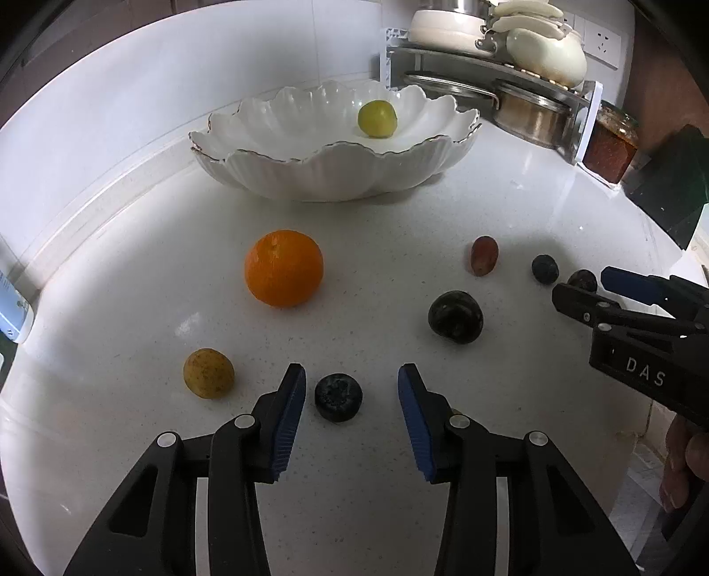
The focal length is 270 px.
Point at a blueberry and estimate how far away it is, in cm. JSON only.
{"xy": [338, 397], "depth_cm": 11.3}
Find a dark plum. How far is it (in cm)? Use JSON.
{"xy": [455, 317], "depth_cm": 12.6}
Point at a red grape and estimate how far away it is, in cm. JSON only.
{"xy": [484, 254], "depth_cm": 16.0}
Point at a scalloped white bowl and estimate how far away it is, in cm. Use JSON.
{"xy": [337, 166], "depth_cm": 14.7}
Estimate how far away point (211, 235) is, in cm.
20.3
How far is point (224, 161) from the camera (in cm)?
15.4
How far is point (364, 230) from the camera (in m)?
0.194
